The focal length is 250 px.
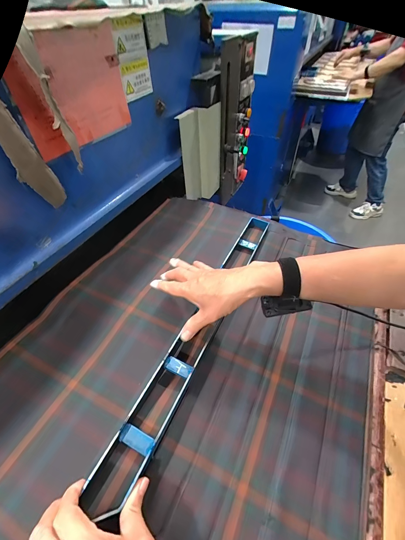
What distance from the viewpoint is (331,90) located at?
153.4cm

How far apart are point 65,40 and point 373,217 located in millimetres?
2359

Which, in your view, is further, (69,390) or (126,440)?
(69,390)

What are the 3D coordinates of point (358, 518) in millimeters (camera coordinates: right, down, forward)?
(179, 284, 291)

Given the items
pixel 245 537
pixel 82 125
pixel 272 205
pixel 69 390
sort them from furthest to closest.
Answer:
pixel 272 205 > pixel 82 125 > pixel 69 390 > pixel 245 537

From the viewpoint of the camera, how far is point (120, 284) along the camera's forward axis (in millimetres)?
506

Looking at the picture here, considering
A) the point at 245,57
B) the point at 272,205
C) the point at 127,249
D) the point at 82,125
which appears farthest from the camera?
the point at 272,205

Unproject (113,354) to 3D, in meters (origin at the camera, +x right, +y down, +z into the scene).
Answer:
(-0.144, 0.137, 0.413)

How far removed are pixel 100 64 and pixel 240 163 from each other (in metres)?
0.633

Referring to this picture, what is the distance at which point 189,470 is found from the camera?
317 mm

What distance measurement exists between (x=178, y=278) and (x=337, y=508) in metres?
0.353

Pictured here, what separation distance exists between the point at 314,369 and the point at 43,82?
1.855 feet

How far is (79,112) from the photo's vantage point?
418 millimetres

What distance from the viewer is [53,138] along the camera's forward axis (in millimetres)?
391

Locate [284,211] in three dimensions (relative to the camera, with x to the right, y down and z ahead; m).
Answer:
(0.669, -0.482, 2.083)

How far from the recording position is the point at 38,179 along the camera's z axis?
1.241ft

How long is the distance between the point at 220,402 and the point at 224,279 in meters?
0.179

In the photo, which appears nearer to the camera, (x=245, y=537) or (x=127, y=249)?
(x=245, y=537)

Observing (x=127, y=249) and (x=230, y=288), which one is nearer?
(x=230, y=288)

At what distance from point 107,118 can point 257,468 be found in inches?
23.68

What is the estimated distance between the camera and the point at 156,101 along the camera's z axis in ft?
1.855

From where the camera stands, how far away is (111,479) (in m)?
0.289

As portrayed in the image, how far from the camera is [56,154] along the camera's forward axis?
403 millimetres
